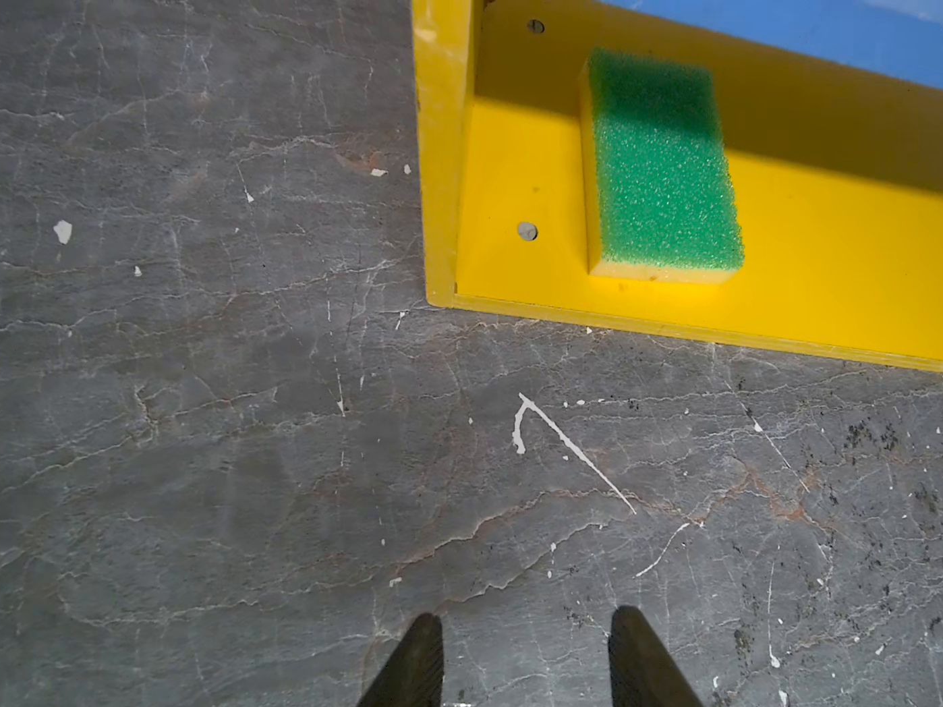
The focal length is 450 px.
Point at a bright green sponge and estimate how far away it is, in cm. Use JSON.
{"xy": [663, 164], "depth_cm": 21.4}
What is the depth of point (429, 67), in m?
0.10
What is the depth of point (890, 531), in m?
0.22
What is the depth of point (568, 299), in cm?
20.9
